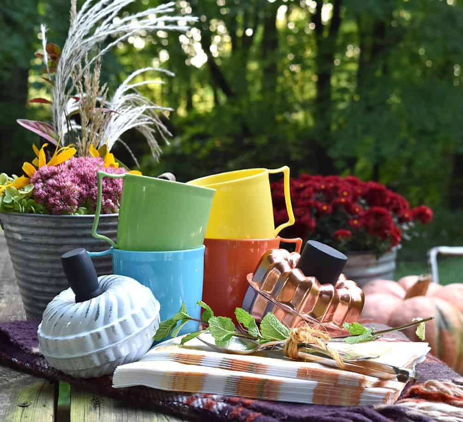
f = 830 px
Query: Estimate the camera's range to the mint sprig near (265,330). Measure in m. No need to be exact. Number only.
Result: 0.77
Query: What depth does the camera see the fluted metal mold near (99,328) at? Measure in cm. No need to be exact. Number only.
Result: 73
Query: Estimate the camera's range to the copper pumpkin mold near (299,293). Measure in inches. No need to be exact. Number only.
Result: 31
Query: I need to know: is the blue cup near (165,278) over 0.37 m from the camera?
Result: Yes.
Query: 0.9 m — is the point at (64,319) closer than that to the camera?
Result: Yes.
